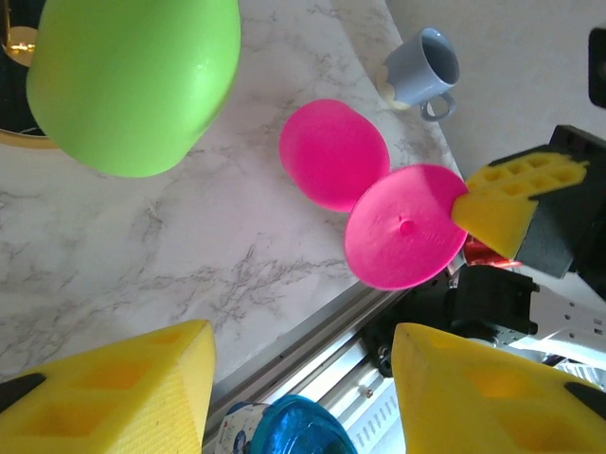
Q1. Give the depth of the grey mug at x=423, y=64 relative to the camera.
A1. 493 mm

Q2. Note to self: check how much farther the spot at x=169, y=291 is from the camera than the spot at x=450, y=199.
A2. 132 mm

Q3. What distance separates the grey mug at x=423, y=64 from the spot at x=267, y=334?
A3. 399 mm

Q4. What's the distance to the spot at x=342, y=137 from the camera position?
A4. 269 mm

